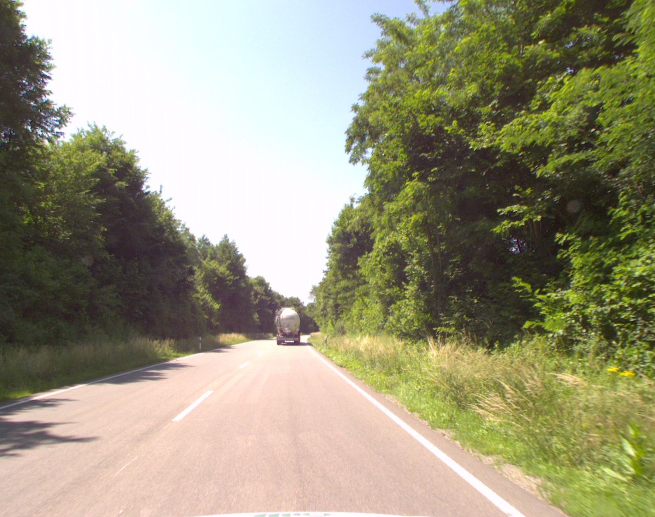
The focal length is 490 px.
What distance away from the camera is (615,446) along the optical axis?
5.16 metres

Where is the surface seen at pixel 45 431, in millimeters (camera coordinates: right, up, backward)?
(-4343, -2590, -6814)

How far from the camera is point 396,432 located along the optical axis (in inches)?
278

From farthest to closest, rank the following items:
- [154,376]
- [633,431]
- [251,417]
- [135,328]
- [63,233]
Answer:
[135,328], [63,233], [154,376], [251,417], [633,431]

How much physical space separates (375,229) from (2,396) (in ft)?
52.5

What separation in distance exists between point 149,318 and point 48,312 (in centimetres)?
1331

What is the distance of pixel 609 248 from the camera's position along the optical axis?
458 inches

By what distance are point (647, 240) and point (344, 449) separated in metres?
8.21

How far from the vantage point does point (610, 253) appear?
1226 centimetres

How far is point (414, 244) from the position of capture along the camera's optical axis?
26.8 m

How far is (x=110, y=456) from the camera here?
5.44m

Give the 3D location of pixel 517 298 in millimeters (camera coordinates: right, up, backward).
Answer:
(5409, -1221, -14658)

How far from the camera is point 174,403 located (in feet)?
31.9

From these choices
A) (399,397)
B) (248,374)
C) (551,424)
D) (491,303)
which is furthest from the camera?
(491,303)

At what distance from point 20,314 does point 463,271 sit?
18.7 meters

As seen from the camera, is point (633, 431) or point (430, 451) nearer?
point (633, 431)

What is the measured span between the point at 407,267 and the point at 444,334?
639 cm

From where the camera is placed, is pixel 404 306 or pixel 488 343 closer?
pixel 488 343

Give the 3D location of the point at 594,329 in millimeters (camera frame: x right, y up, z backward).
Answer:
(5792, -1593, -11191)

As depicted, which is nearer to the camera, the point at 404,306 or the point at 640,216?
the point at 640,216

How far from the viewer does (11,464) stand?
5069 millimetres

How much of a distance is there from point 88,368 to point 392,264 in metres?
18.0

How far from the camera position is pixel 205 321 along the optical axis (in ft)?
187
